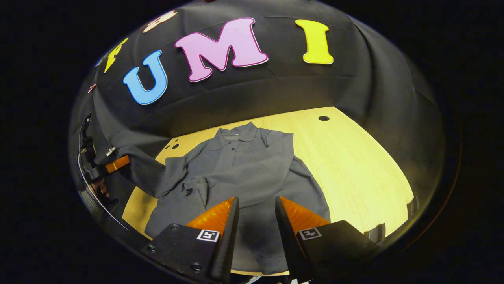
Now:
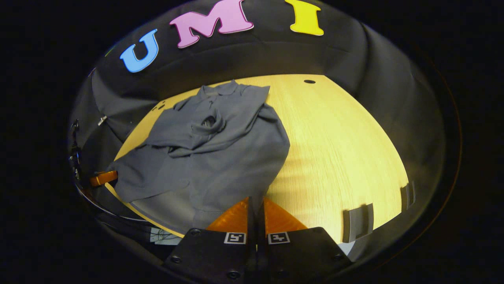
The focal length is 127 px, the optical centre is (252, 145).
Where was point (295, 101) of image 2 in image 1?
[317, 145]
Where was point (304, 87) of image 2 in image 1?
[320, 125]
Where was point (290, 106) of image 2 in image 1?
[315, 152]
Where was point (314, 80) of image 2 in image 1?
[327, 116]
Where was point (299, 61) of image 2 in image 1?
[311, 95]
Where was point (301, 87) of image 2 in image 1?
[317, 127]
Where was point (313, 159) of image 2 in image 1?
[342, 204]
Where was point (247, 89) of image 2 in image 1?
[269, 135]
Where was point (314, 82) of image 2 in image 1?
[328, 118]
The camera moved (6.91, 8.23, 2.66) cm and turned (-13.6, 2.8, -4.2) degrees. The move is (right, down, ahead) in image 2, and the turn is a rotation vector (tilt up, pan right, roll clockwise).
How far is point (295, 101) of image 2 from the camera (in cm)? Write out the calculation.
In image 1: (317, 145)
Lens distortion: too large to triangulate
Depth ≈ 36.5 cm
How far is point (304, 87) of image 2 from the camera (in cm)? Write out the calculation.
In image 1: (320, 125)
Lens distortion: too large to triangulate
Depth ≈ 43.2 cm
